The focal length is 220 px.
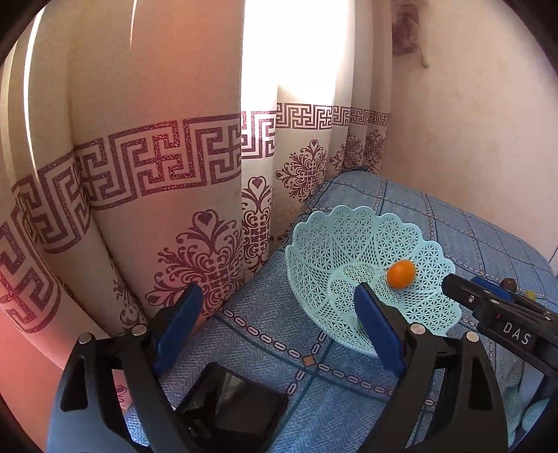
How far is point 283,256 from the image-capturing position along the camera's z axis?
0.29m

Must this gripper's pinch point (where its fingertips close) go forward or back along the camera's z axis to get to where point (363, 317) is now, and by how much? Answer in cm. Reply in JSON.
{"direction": "back", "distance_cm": 3.3}

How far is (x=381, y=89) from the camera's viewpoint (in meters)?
0.58

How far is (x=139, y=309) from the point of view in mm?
162

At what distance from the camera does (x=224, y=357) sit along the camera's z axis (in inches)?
6.75

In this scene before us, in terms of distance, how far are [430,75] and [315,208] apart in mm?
1047

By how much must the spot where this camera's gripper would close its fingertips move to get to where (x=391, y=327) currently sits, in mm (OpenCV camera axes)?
(47, 6, -58)

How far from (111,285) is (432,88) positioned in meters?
1.30

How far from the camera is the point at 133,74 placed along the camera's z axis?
0.08 meters

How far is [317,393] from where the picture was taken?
14.6 centimetres

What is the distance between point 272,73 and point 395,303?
29.1 cm

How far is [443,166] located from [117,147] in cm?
126.1

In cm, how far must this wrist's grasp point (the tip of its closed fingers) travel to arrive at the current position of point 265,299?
10.6

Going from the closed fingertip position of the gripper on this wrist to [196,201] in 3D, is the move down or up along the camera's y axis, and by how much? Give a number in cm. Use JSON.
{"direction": "up", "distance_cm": 5.4}

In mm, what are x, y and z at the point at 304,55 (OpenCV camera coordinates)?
(51, -319, 299)

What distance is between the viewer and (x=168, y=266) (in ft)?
0.54

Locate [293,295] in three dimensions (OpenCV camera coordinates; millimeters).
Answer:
(19, 75, 234)

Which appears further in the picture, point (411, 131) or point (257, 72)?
point (411, 131)

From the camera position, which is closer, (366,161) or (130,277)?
(130,277)

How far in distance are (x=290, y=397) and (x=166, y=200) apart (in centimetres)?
18.9

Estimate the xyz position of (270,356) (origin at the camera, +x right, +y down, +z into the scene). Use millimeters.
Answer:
(-6, 120, 175)

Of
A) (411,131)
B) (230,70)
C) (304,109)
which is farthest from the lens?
(411,131)

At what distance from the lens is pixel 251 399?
13.4 centimetres

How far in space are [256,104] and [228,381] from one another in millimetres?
250

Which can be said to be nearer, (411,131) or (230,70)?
(230,70)

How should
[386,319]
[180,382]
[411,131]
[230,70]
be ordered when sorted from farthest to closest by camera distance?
[411,131] → [180,382] → [230,70] → [386,319]

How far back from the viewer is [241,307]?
21.5 centimetres
